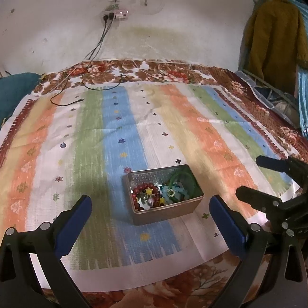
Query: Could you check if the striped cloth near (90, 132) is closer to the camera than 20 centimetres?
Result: No
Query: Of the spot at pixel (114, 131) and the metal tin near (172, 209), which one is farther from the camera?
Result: The spot at pixel (114, 131)
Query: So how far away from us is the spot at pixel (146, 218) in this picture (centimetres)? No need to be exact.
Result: 26 centimetres
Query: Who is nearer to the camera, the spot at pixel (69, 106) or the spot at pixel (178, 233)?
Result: The spot at pixel (178, 233)
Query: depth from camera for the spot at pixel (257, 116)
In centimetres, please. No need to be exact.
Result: 74 centimetres
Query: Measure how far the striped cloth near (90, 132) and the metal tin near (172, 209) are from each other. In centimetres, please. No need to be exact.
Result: 35 centimetres
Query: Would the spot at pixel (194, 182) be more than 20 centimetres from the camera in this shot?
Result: Yes
